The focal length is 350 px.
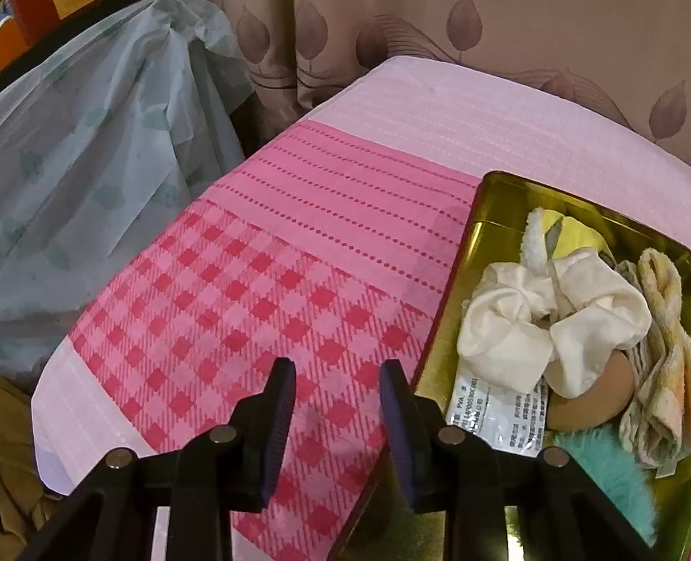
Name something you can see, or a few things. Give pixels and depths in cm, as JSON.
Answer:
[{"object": "pink bed", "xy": [251, 291], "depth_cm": 22.2}, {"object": "gold tray", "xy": [491, 205], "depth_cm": 21.7}]

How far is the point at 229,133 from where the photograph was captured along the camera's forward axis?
0.708 meters

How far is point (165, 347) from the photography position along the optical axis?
0.662 feet

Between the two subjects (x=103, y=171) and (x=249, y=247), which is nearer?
(x=249, y=247)

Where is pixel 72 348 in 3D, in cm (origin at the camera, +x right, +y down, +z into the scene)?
(-20.6, 5.3, 20.3)

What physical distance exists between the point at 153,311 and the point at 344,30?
404 mm

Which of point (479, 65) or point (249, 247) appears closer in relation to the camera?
point (249, 247)

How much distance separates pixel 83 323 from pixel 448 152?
0.336 meters

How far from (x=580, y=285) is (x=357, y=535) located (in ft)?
0.484

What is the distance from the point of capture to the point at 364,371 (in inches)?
7.39

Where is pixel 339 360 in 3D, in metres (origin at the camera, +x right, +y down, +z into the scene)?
(-0.003, 0.045, 0.192)

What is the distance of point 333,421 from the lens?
17.3 cm

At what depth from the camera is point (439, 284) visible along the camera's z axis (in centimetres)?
21.5

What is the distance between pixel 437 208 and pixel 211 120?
0.607 meters

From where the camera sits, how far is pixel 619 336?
118 millimetres

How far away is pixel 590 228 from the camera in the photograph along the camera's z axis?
7.21 inches

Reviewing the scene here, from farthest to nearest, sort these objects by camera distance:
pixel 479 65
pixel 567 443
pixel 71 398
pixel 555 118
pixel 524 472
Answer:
pixel 479 65 → pixel 555 118 → pixel 71 398 → pixel 567 443 → pixel 524 472

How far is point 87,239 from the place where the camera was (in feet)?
1.702
